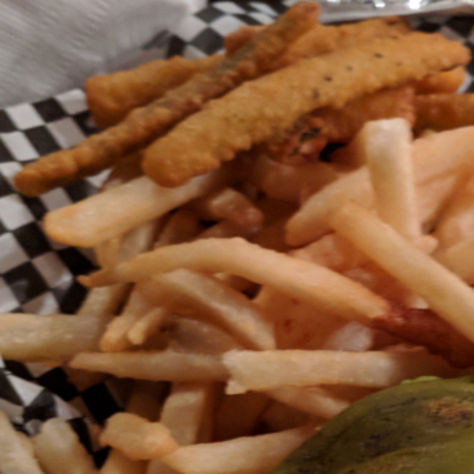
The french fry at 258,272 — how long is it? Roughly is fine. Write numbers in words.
Seven centimetres.
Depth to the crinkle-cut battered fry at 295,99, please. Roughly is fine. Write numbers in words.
Twenty-one centimetres.
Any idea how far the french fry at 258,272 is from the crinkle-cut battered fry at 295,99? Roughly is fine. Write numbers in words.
Five centimetres.
